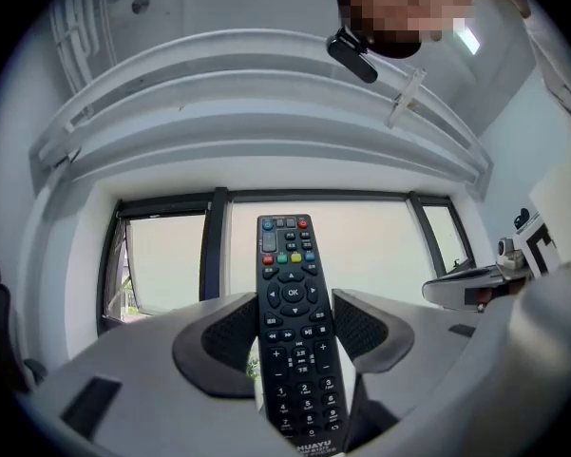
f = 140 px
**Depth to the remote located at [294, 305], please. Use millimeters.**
95

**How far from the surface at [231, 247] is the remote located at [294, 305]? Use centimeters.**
79.3

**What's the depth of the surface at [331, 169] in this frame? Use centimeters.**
80.5

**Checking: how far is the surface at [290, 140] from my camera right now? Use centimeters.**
77.6

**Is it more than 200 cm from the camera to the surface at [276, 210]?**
No

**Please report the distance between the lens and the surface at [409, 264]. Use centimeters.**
88.2

